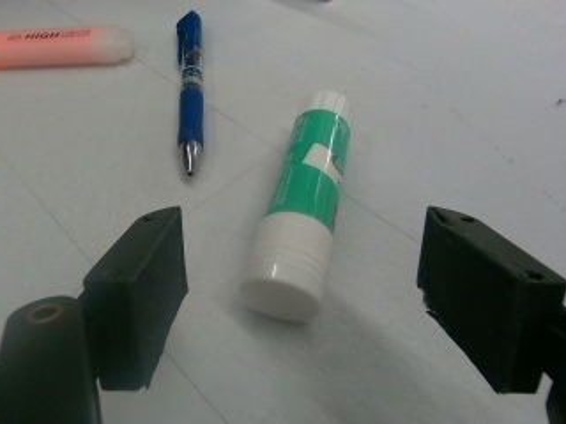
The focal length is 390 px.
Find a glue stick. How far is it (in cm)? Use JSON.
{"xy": [290, 251], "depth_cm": 11.5}
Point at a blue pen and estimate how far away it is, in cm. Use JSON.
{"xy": [190, 23], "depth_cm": 23.4}
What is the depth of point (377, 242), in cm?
14.8
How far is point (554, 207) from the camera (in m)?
0.160
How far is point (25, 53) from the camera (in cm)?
21.3
